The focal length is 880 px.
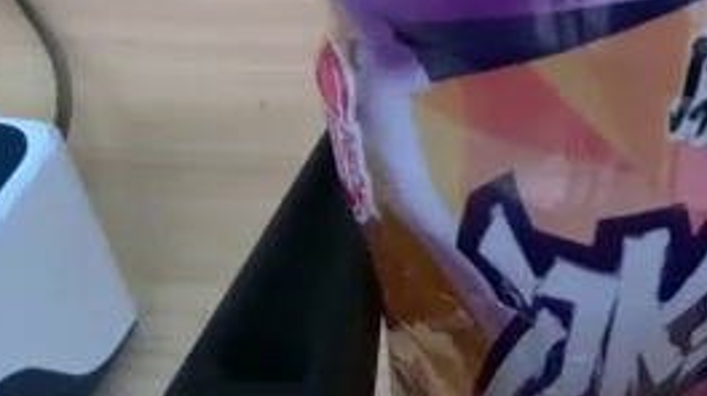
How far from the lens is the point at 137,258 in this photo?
11.26 inches

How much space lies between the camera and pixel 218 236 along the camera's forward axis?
0.291 meters

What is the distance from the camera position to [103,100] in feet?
1.182

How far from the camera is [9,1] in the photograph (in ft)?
1.405

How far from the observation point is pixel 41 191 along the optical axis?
19.9cm

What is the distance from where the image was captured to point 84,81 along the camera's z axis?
372 mm

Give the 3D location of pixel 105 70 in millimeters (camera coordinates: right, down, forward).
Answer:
(-98, -52, 378)

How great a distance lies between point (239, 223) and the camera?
295 mm

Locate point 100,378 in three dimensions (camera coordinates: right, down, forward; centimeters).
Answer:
(-6.0, 4.4, 23.1)

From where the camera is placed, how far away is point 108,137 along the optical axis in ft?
1.115

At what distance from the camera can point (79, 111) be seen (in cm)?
35.6
